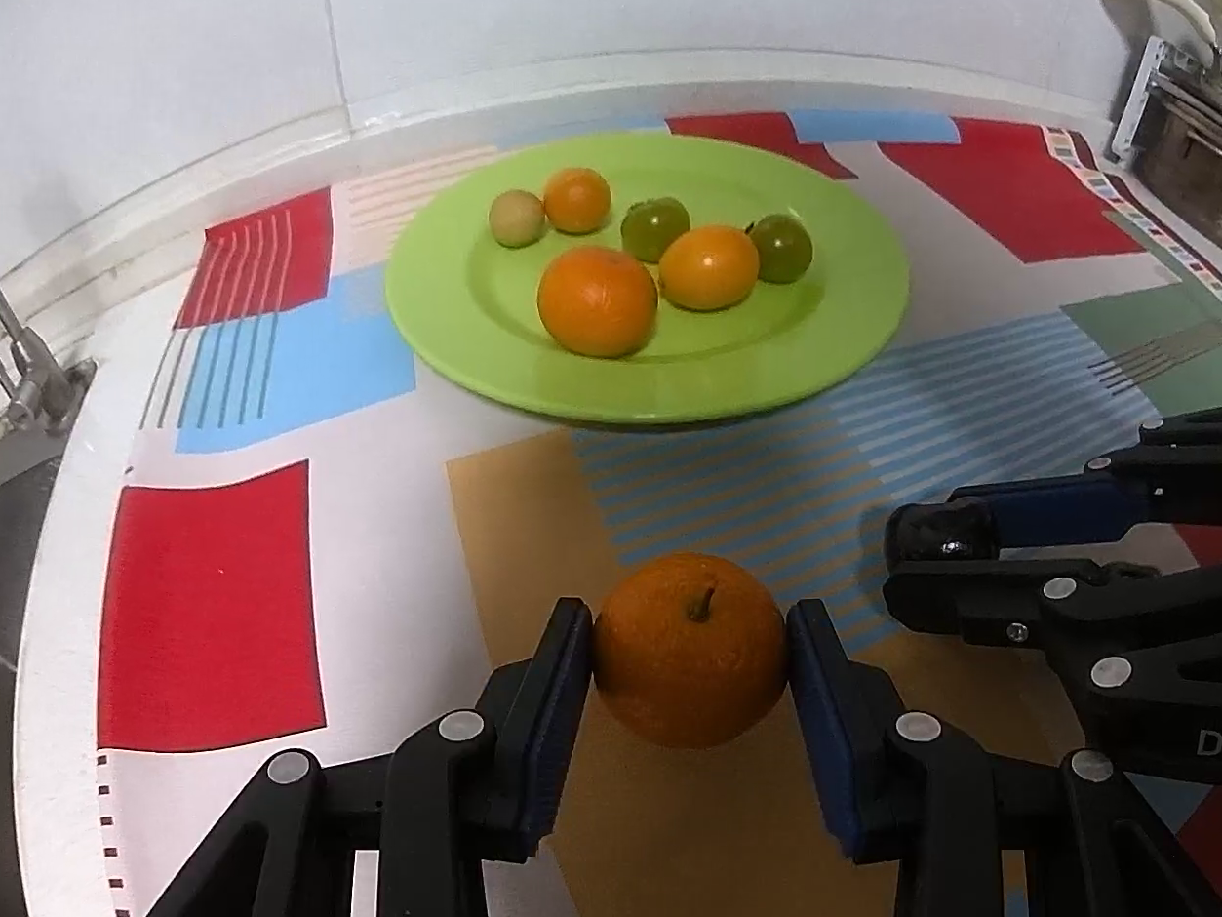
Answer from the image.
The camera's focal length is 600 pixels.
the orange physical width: 4 cm
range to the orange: 10 cm
